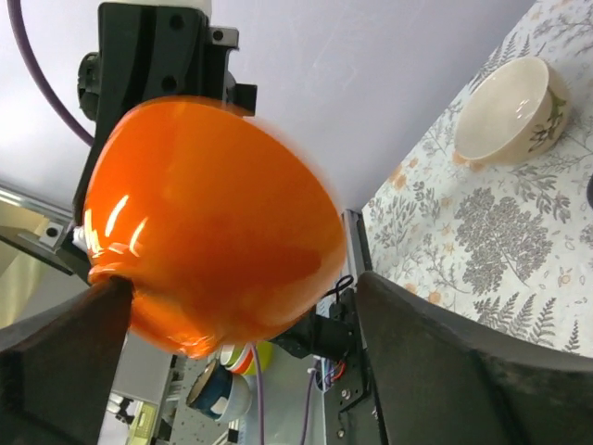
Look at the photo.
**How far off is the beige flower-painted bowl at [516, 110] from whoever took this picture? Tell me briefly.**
The depth of the beige flower-painted bowl at [516, 110] is 45.8 cm.

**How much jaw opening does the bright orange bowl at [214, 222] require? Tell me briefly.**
The bright orange bowl at [214, 222] measures 9.6 cm across.

